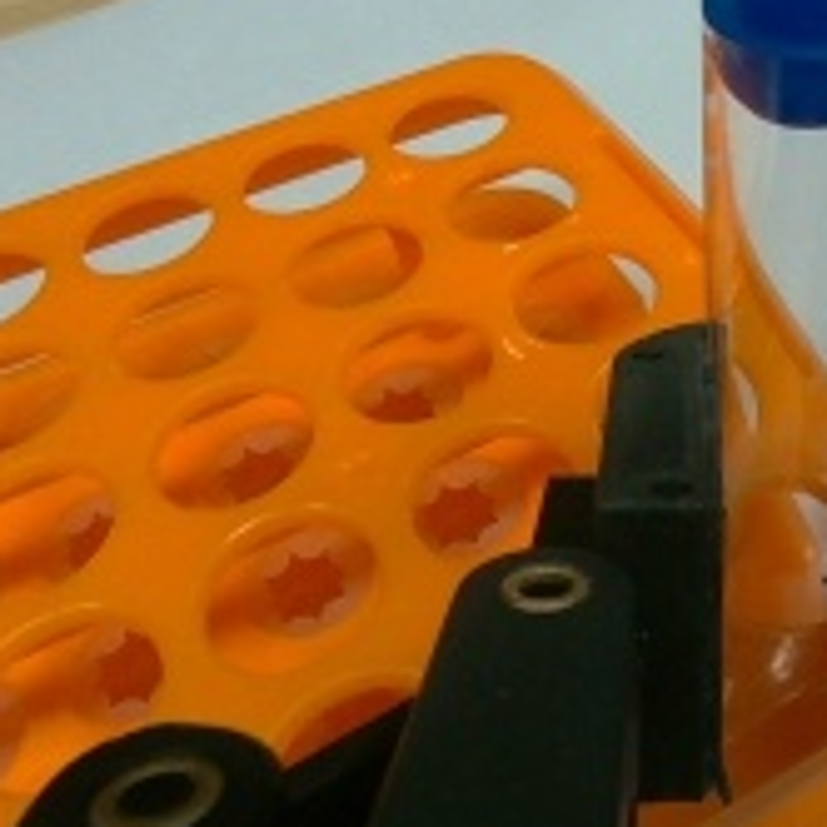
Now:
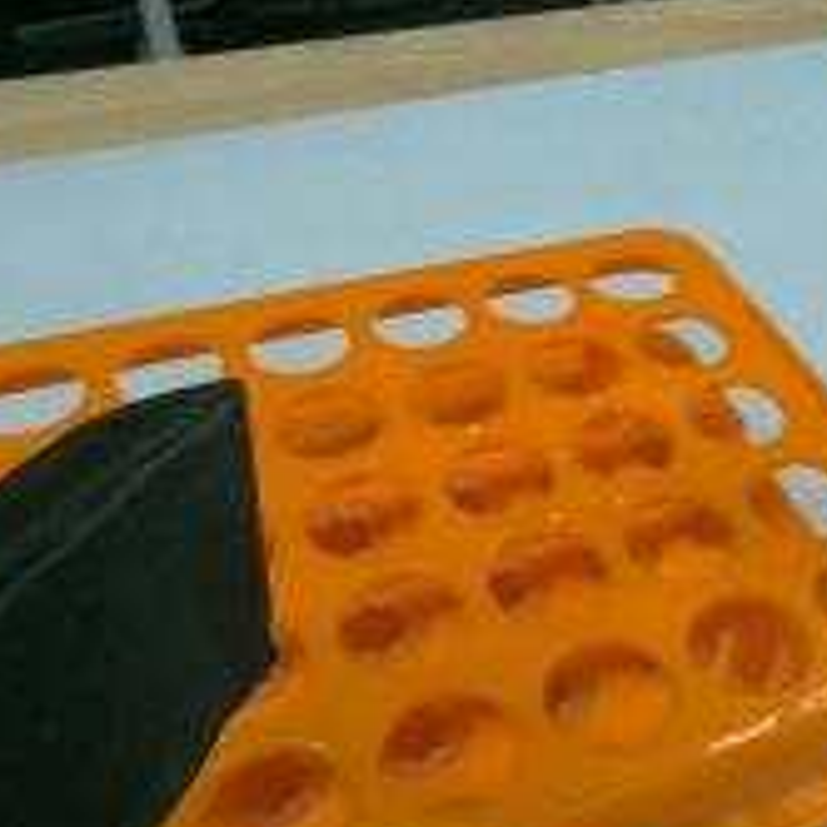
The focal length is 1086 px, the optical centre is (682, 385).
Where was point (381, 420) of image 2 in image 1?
[73, 388]
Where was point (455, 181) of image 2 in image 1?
[296, 48]
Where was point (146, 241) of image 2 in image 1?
out of view
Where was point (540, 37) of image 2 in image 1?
out of view
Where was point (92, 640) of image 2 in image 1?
on the gripper
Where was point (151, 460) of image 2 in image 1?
on the gripper
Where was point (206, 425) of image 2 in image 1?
on the gripper
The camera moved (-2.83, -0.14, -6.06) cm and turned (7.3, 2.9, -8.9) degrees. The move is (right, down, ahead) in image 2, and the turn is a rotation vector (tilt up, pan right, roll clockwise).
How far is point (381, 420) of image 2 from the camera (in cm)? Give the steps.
Match in image 1: (73, 388)
Lens distortion: small
Corrected for the turn = (73, 388) rotated by (-7.3, -2.9, 8.9) degrees = (-7, 427)
Disparity in x = -7 − 381 = -388 px
Pixels from centre = -7 − 682 = -689 px
Depth = (focal length × move right − pixels from centre × move ahead) / disparity = (1086 × (-2.83) − (-689) × (-6.06)) / (-388) = (-3073.38 − 4175.34) / (-388) = -7248.72 / (-388) = 18.7 cm
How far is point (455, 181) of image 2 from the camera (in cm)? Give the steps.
Match in image 1: (296, 48)
Lens distortion: small
Corrected for the turn = (296, 48) rotated by (-7.3, -2.9, 8.9) degrees = (293, 131)
Disparity in x = 293 − 455 = -162 px
Pixels from centre = 293 − 682 = -389 px
Depth = (focal length × move right − pixels from centre × move ahead) / disparity = (1086 × (-2.83) − (-389) × (-6.06)) / (-162) = (-3073.38 − 2357.34) / (-162) = -5430.72 / (-162) = 33.5 cm
